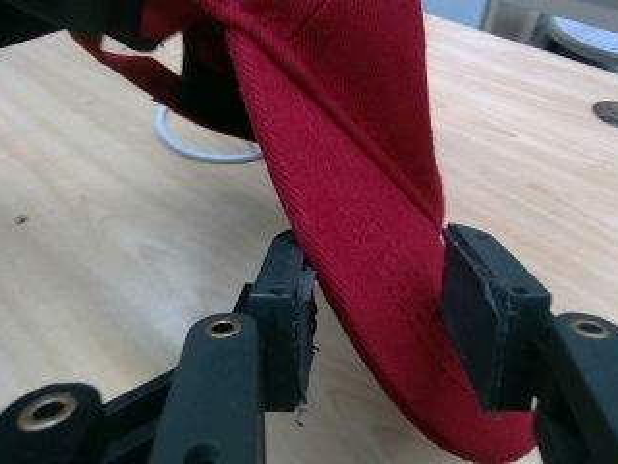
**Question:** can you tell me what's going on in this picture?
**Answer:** a red cap is hanging with its brim between two dark gripper fingers. below it is a light wood-look table, with a loop of pale cable lying on it behind the cap.

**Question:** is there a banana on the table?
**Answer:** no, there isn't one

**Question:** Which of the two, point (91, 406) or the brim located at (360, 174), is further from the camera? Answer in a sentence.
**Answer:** The farther one is the brim located at (360, 174).

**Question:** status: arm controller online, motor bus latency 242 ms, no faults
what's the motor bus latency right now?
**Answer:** 242 ms

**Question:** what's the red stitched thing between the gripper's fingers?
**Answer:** a cap

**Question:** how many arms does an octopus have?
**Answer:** eight

